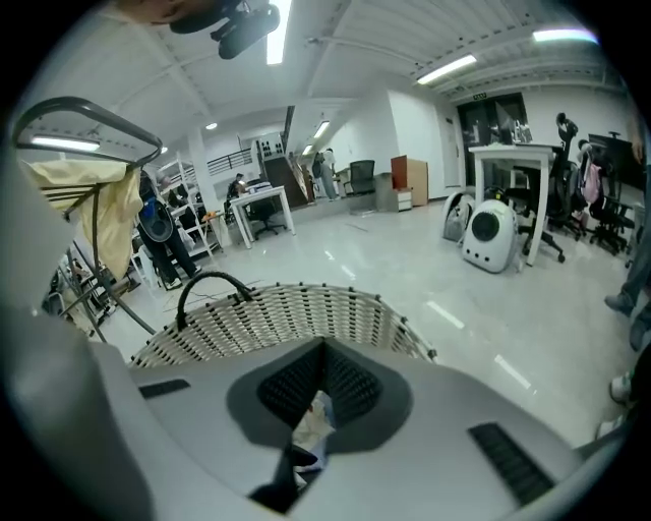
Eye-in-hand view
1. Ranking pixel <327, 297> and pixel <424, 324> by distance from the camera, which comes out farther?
Pixel <424, 324>
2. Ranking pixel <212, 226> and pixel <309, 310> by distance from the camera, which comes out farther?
Pixel <212, 226>
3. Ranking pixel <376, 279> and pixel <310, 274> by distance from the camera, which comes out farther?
Pixel <310, 274>
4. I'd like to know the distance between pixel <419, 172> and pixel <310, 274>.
296.3 centimeters
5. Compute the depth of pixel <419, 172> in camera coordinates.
246.8 centimeters
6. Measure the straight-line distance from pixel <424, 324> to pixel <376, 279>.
40.1 centimeters
